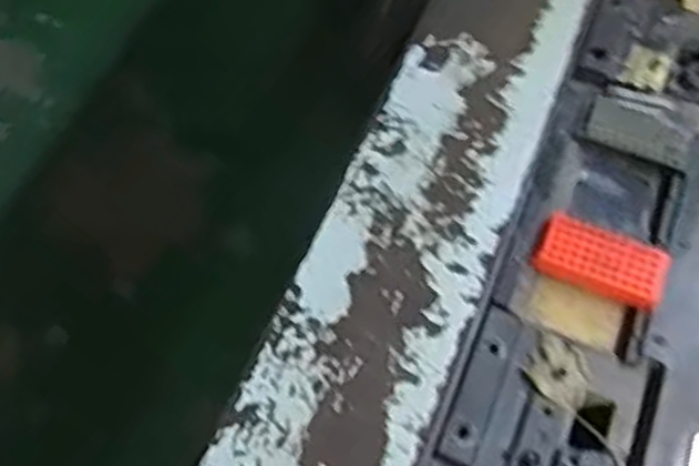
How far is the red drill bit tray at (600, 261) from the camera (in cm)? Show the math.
Edges: (538, 238), (665, 285)
True size ≈ 12.8 cm
Apparent size = √((665 − 538)² + (285 − 238)²) = 135 px
Focal length ≈ 850 px
Depth = focal length × true size / apparent size = 850 × 12.8 / 135 = 80.6 cm
